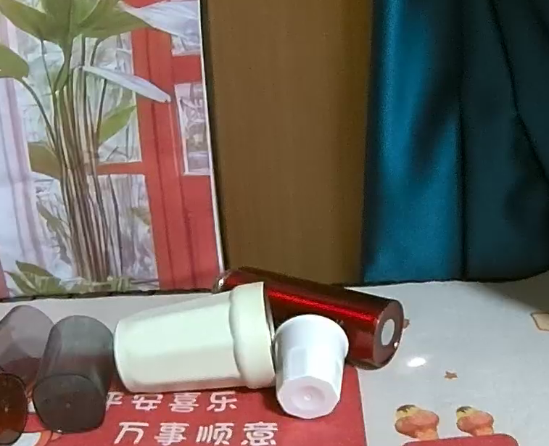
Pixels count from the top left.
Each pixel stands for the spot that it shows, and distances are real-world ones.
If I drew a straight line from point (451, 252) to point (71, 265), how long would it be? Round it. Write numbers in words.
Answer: Sixty-one centimetres.
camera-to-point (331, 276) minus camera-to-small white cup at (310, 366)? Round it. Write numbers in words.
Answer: Thirty-four centimetres.
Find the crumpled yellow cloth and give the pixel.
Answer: Not visible.
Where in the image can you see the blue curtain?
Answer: (511, 78)
